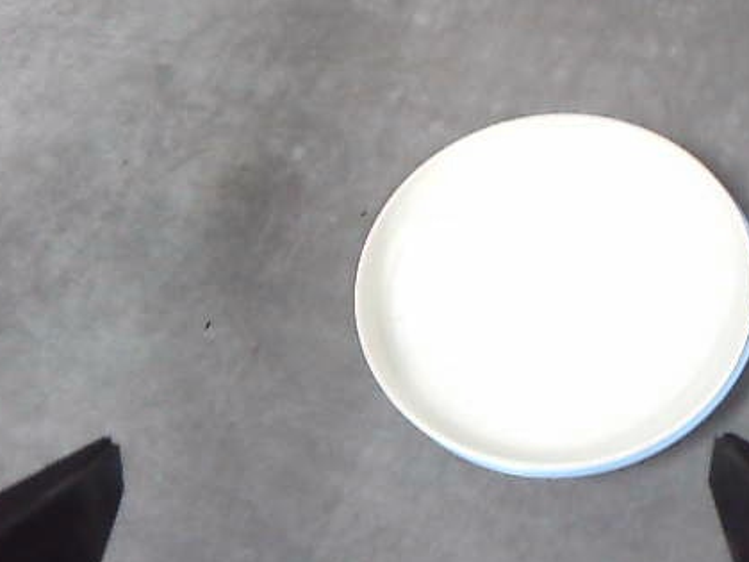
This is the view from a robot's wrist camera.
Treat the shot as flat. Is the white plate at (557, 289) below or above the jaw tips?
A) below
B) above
B) above
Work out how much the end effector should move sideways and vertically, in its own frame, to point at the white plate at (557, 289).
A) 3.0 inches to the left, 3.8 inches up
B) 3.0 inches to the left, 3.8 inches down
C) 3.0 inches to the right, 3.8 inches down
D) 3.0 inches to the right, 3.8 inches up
C) 3.0 inches to the right, 3.8 inches down
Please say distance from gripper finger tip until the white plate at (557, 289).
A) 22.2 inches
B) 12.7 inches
B) 12.7 inches
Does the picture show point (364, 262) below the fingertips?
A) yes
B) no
B) no
